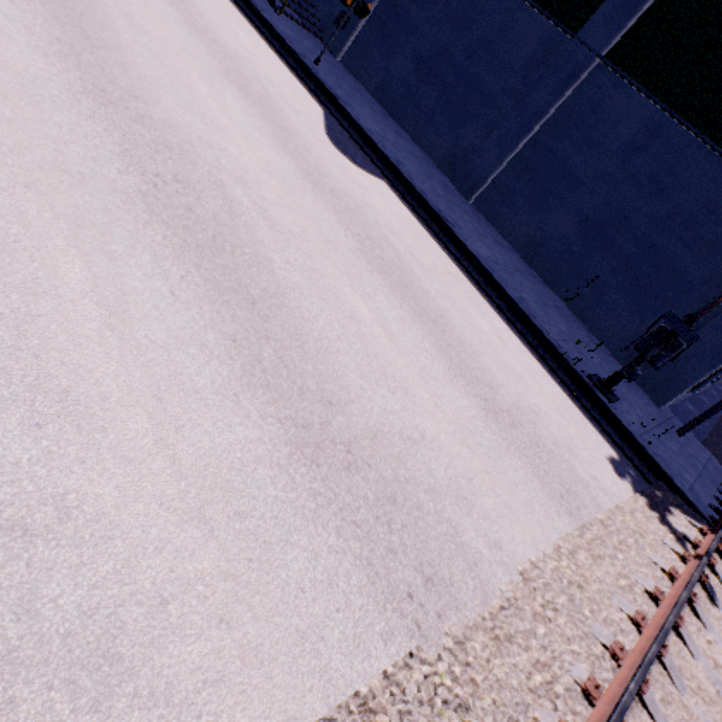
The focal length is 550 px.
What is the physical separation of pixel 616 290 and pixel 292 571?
13.7 meters

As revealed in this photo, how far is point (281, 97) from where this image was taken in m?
12.1

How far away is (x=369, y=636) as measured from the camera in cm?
363

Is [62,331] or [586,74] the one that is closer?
[62,331]

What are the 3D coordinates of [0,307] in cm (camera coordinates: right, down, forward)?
(-233, -35, 350)

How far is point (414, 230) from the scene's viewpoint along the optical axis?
11.6 m

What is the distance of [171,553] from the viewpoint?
3.12 m

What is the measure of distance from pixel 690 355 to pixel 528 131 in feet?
24.8

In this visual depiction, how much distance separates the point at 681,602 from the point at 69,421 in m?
6.57

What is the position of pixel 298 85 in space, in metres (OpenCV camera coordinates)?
(-1.61, -7.10, 14.16)

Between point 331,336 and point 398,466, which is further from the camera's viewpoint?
point 331,336

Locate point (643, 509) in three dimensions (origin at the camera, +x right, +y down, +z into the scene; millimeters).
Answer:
(4345, 2281, 8607)

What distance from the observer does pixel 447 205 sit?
14376 mm

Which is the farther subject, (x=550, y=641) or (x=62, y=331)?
(x=550, y=641)

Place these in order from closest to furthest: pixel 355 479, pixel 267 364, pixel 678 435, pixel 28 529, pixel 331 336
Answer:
pixel 28 529 → pixel 355 479 → pixel 267 364 → pixel 331 336 → pixel 678 435

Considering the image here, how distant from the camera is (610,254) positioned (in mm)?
14867

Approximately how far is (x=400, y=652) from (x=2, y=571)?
247 centimetres

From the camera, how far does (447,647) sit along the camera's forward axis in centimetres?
400

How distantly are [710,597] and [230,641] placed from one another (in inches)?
288

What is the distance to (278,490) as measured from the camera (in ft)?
13.1

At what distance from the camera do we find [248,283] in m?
5.73

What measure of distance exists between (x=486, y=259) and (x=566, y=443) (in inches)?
223

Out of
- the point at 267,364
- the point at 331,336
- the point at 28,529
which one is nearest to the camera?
the point at 28,529
